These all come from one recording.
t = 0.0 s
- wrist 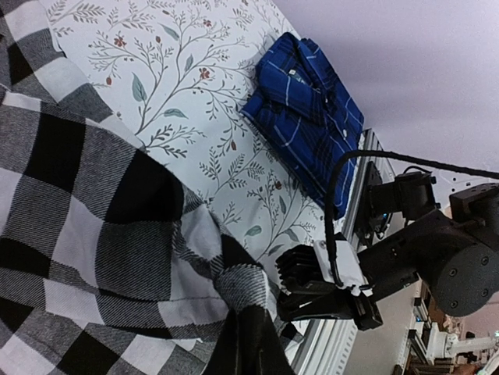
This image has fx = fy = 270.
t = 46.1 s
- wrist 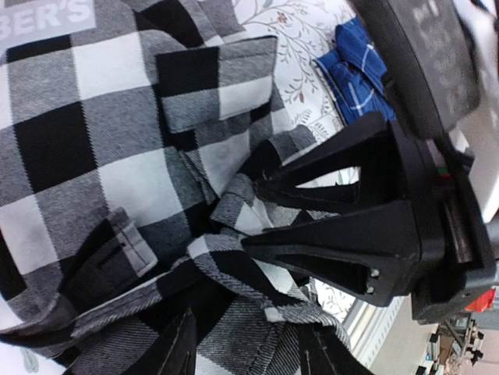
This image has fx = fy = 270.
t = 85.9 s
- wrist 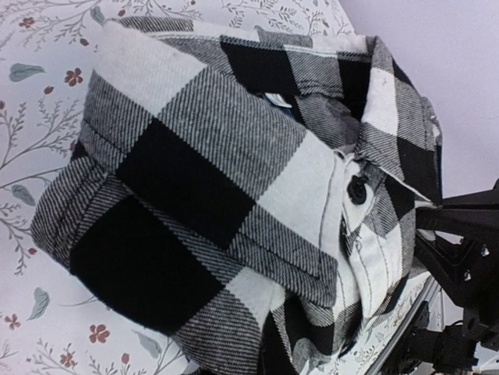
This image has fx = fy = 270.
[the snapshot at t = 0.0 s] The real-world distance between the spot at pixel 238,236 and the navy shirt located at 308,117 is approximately 7.4 inches.
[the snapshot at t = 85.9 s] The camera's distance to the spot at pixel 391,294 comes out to 4.4 inches.
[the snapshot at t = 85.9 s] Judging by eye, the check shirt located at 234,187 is 3.0 inches from the camera.
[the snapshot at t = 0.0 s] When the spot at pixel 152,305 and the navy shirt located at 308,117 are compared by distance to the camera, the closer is the spot at pixel 152,305.
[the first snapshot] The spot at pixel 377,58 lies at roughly 19.1 inches from the camera.
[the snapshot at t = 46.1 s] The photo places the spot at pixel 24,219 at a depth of 3.8 inches.
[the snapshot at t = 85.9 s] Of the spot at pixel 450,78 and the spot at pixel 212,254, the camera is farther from the spot at pixel 450,78.
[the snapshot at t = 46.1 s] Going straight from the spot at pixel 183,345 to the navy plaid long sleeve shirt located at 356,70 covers 12.0 inches.
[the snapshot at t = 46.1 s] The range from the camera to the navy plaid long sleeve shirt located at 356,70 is 10.6 inches.
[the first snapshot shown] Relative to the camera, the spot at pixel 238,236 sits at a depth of 10.9 inches.
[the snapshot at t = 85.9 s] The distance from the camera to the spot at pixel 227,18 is 10.5 inches.
